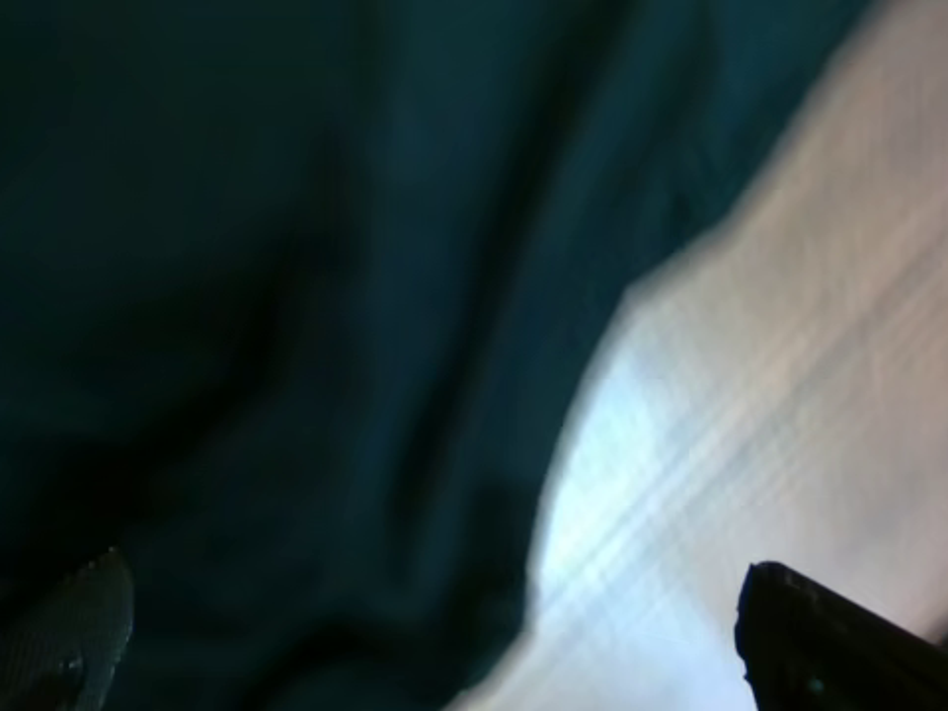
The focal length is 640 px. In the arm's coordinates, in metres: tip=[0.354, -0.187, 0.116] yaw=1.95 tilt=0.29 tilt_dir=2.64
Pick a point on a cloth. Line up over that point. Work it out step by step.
Cloth: at (228, 249)
Going straight down, the gripper lands at: (355, 363)
Error right in the image ≈ -0.037 m
Error up in the image ≈ 0.037 m
Image right, in the arm's axes = (cos(yaw), sin(yaw)) = (cos(1.95), sin(1.95)) = (-0.370, 0.929)
Image up, in the arm's axes = (-sin(yaw), cos(yaw)) = (-0.929, -0.370)
Move = error right × image right + error up × image up = -0.037 × (-0.370, 0.929) + 0.037 × (-0.929, -0.370) = (-0.021, -0.048) m
Goal = tip + move = (0.354, -0.187) + (-0.021, -0.048) = (0.333, -0.235) m
Distance to move = √((-0.021)² + (-0.048)²) = 0.052 m
Already lined up (within 0.02 m)? 0.052 ≥ 0.02, so no
